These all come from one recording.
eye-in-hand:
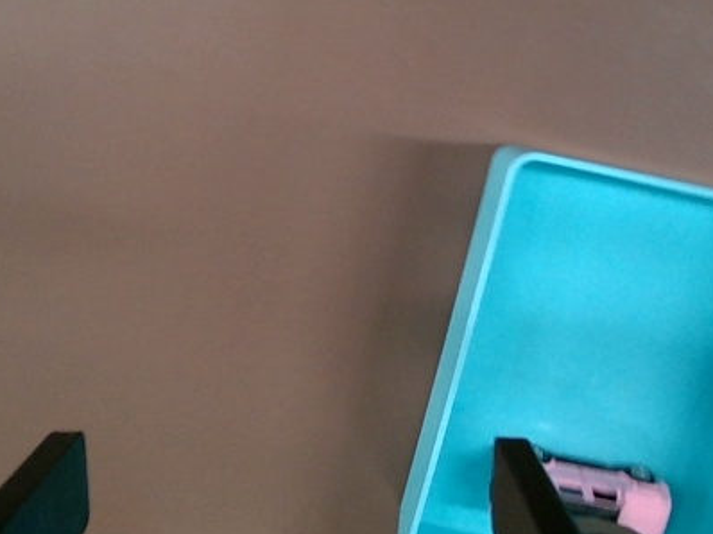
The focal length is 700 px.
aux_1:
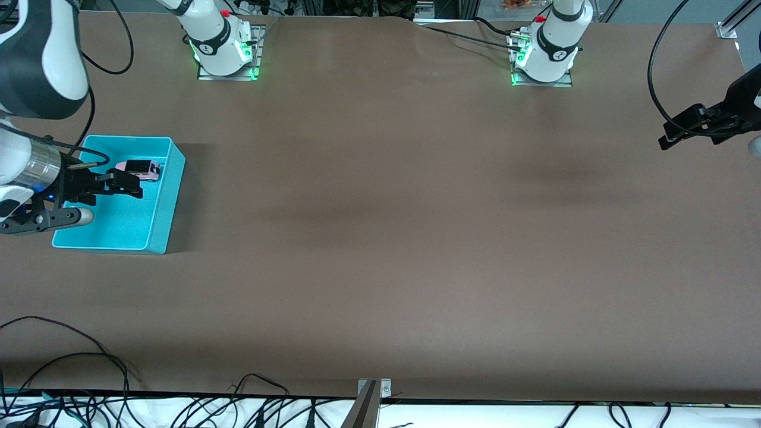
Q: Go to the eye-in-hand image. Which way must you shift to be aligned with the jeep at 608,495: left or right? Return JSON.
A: {"value": "right"}
